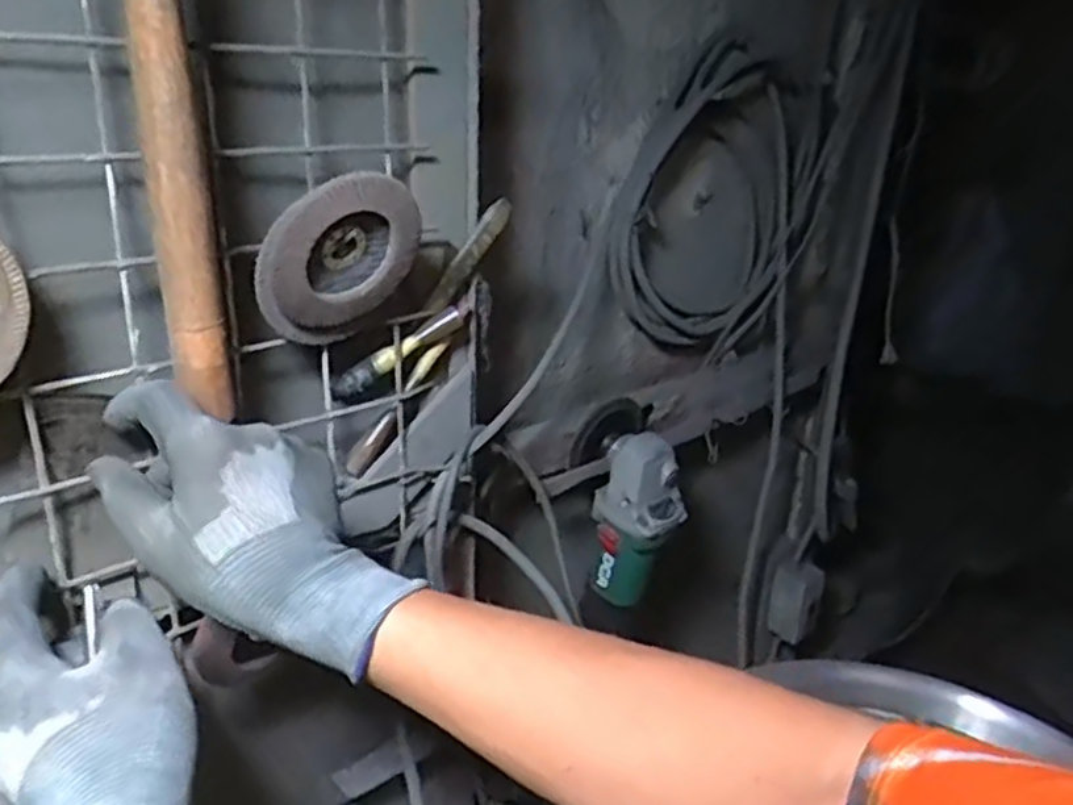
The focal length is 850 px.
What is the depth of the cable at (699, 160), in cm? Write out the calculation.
Endpoints: (817, 80), (661, 347)
Real size ≈ 33.4 cm
Size in the image = √((817 − 661)² + (347 − 80)²) = 309 px
Distance = focal length × real size / size in the image = 850 × 33.4 / 309 = 91.9 cm
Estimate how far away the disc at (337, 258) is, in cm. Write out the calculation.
Endpoints: (338, 176), (337, 341)
Real size ≈ 9.5 cm
Size in the image = √((338 − 337)² + (341 − 176)²) = 165 px
Distance = focal length × real size / size in the image = 850 × 9.5 / 165 = 48.9 cm
